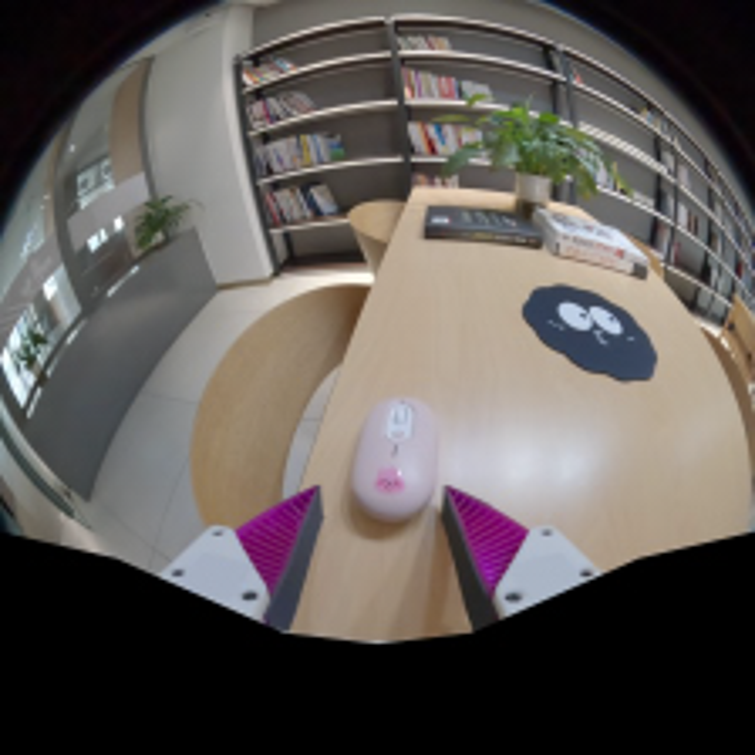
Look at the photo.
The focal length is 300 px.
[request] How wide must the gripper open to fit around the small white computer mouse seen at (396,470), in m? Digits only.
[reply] 0.056
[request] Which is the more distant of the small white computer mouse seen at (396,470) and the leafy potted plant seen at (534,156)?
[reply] leafy potted plant
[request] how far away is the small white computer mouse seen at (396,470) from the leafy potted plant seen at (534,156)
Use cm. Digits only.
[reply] 70.0
